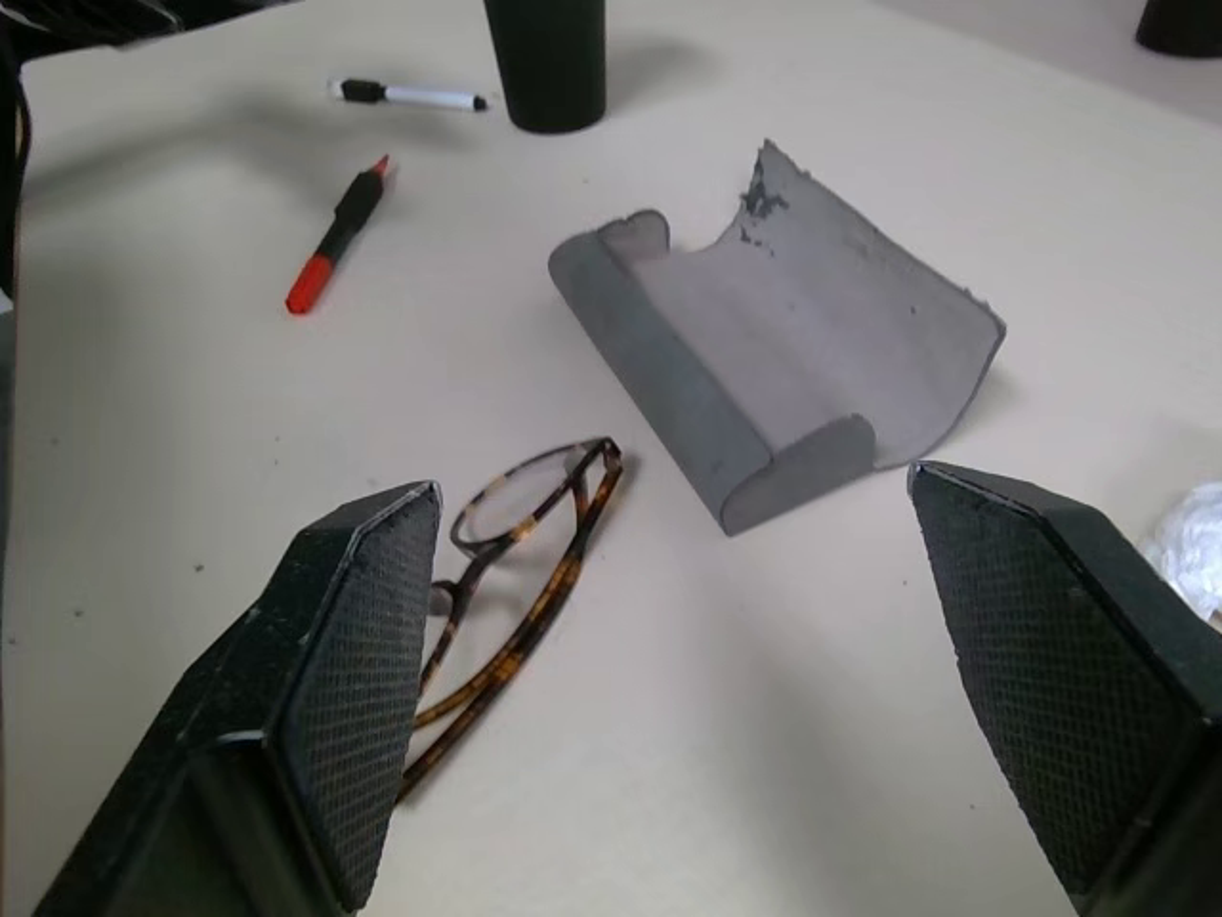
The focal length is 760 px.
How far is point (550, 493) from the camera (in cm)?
25.1
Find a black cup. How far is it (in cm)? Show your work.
Position in the image: (548, 42)
Edges: (499, 66), (604, 66)
Span in the image = 604 - 499 = 105 px
Actual span ≈ 5.7 cm
Distance = focal length × actual span / span in the image = 760 × 5.7 / 105 = 41.3 cm
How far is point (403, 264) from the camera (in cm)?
35.2
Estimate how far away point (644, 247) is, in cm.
32.3
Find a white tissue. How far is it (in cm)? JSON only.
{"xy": [1180, 549], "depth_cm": 20.5}
